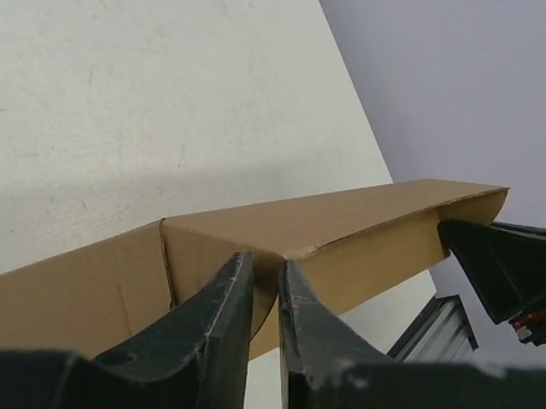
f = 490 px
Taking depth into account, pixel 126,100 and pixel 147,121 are 2.4 centimeters apart.
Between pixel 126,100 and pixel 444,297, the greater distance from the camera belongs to pixel 444,297.
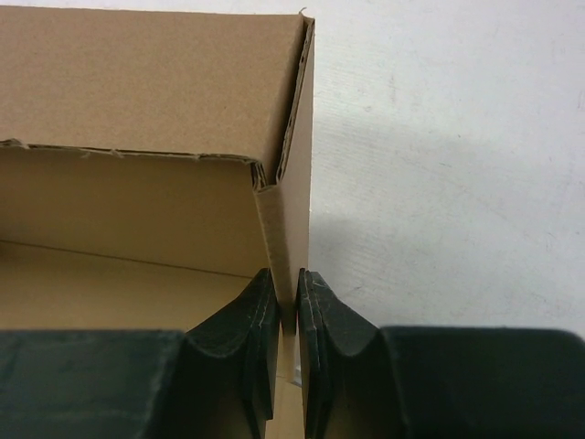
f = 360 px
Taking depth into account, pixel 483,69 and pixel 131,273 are 29.3 centimeters apart.
